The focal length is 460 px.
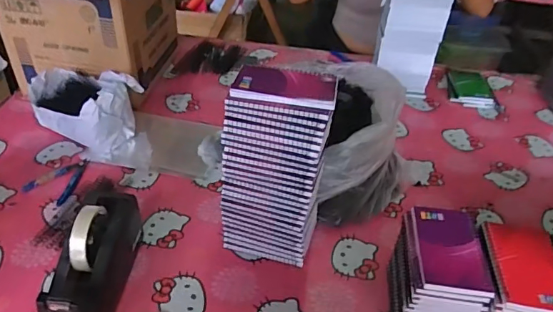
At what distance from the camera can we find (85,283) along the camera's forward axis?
0.583m

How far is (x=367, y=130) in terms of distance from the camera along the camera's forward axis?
763mm

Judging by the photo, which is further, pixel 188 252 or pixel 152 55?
pixel 152 55

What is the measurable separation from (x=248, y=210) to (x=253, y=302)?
0.134 m

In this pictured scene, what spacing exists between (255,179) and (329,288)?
8.03 inches

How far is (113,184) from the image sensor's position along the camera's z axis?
83.5cm

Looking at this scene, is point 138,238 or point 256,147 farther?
point 138,238

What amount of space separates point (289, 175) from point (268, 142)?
5.6cm

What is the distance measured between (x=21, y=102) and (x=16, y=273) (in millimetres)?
490

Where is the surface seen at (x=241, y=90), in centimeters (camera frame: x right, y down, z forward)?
(-4.4, -8.3, 57.6)

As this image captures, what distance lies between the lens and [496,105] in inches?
44.25

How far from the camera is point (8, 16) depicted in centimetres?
95.3

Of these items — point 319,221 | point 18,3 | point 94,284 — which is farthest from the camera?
point 18,3

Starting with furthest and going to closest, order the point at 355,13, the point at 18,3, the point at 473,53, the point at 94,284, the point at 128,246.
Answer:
the point at 473,53 → the point at 355,13 → the point at 18,3 → the point at 128,246 → the point at 94,284

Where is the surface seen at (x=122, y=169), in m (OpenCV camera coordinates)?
(-0.299, 0.026, 0.885)

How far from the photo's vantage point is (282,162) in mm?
612

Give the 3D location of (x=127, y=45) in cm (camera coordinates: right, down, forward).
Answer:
(-31.3, -23.2, 95.9)

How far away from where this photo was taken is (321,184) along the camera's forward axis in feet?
2.465

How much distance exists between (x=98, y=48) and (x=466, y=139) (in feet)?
2.711

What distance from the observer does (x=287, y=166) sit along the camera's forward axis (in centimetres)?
61.5

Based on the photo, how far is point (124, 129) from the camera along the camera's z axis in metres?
0.938

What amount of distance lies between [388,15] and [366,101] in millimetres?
315

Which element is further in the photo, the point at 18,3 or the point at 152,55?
the point at 152,55
